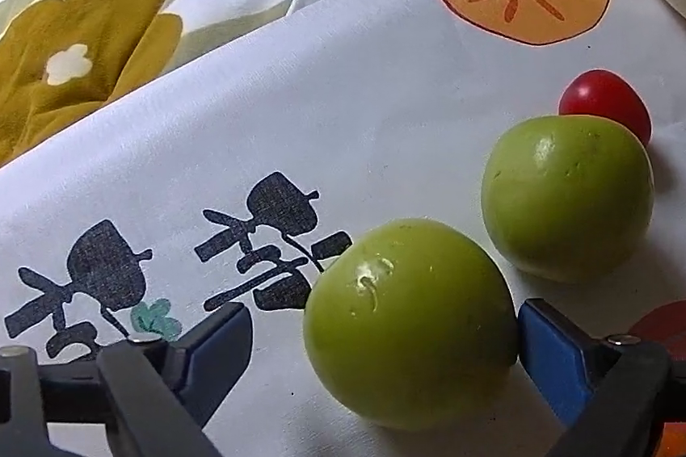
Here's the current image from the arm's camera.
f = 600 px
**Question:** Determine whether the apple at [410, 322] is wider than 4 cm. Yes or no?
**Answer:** Yes.

